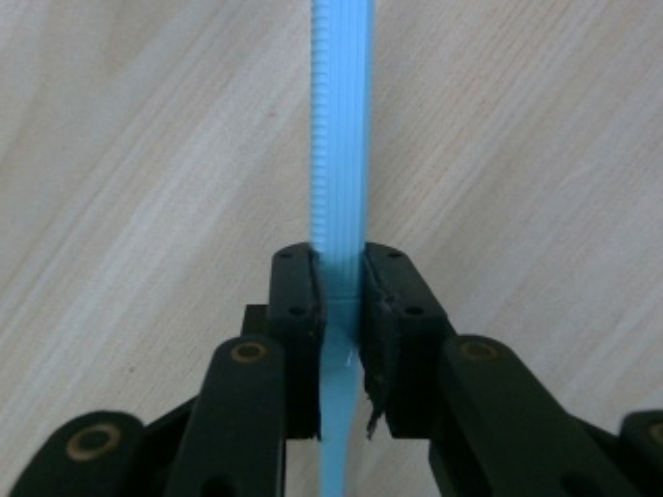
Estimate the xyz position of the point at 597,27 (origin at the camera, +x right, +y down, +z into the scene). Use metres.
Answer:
(0.073, -0.061, 0.129)

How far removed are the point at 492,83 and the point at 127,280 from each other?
11.9 cm

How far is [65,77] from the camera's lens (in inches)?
4.95

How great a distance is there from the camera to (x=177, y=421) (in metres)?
0.064

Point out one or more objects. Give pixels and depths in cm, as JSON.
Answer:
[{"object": "blue stick", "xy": [340, 156], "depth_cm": 8.7}]

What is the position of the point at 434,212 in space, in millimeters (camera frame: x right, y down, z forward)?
(29, -10, 130)

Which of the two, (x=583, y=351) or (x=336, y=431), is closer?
(x=336, y=431)

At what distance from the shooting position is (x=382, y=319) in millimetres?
82

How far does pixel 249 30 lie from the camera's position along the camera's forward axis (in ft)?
0.415

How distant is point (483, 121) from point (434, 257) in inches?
1.61

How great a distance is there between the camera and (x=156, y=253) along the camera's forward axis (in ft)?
0.424

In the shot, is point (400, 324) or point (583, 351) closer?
point (400, 324)

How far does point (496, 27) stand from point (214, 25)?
7.9 cm

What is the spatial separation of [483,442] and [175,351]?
0.326 ft

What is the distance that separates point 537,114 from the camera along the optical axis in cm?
13.0

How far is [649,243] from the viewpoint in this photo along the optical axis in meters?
0.132

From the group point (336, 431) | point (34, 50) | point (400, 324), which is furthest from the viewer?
point (34, 50)

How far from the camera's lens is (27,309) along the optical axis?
0.129 meters
